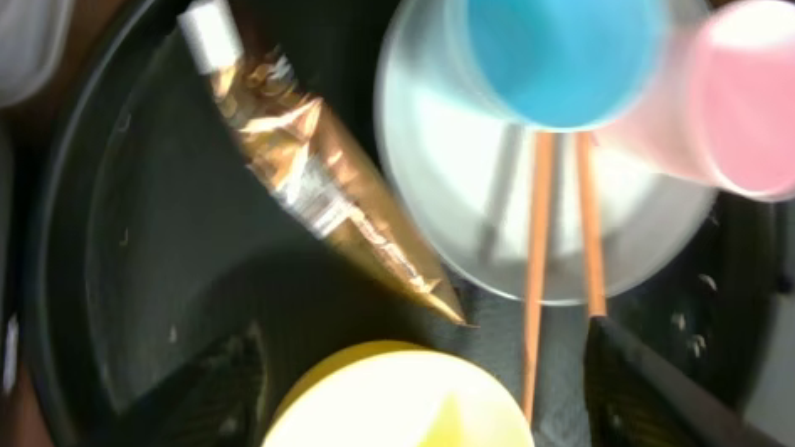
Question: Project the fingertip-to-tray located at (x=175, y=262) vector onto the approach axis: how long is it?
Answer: 4.5 inches.

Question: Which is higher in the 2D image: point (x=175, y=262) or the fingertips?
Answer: Point (x=175, y=262).

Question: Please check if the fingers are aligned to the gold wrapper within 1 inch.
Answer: No.

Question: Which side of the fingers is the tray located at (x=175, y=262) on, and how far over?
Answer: Left 4.2 inches.

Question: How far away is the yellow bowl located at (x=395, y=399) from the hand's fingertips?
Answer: 7.1 inches.

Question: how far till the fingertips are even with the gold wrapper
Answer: 5.1 inches.

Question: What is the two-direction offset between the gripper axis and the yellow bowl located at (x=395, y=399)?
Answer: Left 0.6 inches, down 5.7 inches.

